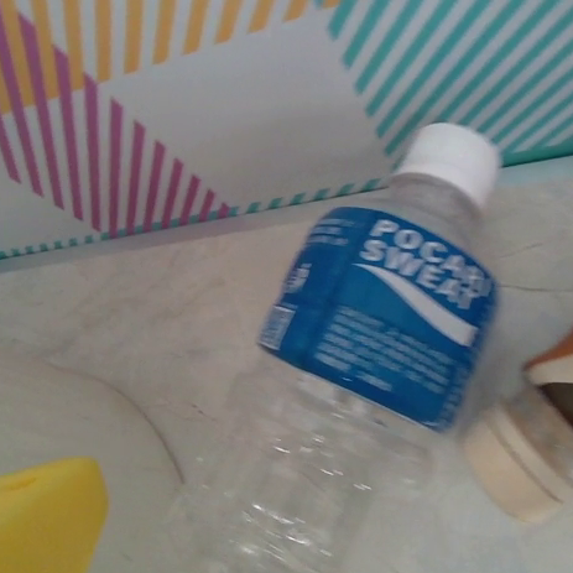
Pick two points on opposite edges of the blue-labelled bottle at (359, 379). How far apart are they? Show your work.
Real size ≈ 5.8 cm
Opposite edges: (261, 333), (452, 422)
Apparent size = √((452 - 261)² + (422 - 333)²) = 211 px
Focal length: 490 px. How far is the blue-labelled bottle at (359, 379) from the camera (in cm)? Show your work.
Depth = focal length × real size / apparent size = 490 × 5.8 / 211 = 13.5 cm
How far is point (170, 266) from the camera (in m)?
0.235
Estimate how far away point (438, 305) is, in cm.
12.6
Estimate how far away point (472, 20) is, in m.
0.145
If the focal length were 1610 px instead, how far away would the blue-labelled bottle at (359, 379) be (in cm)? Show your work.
Depth = focal length × real size / apparent size = 1610 × 5.8 / 211 = 44.3 cm
